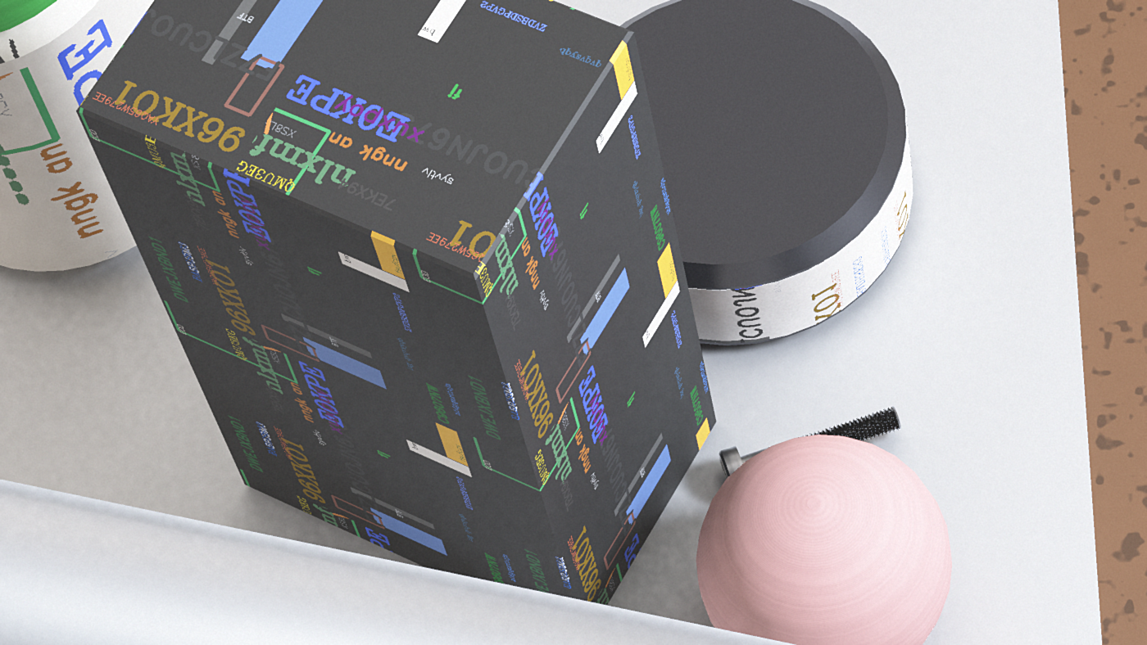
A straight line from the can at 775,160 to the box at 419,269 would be 17.0 cm long.
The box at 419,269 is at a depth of 73.0 cm.
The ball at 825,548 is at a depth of 80.4 cm.
